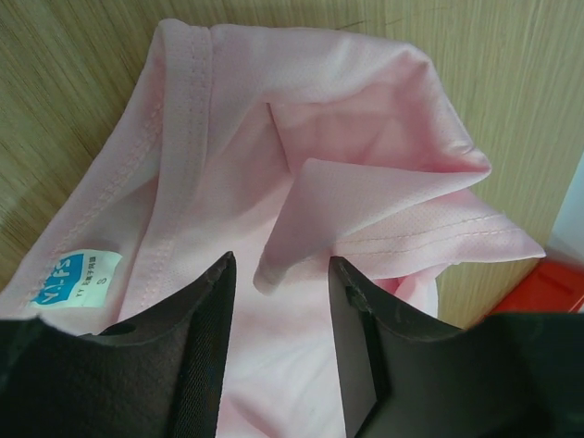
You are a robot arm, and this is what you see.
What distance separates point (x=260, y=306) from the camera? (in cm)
Roughly 21.2 centimeters.
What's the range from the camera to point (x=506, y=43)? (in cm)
It's roughly 23.8 centimeters from the lens.
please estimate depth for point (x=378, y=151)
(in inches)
The camera is 6.4 inches from point (x=378, y=151).
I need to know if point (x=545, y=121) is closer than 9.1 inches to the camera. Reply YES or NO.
NO
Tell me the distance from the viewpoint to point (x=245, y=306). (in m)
Its depth is about 0.203 meters.
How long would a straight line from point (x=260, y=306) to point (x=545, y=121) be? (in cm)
roughly 32.0 centimeters
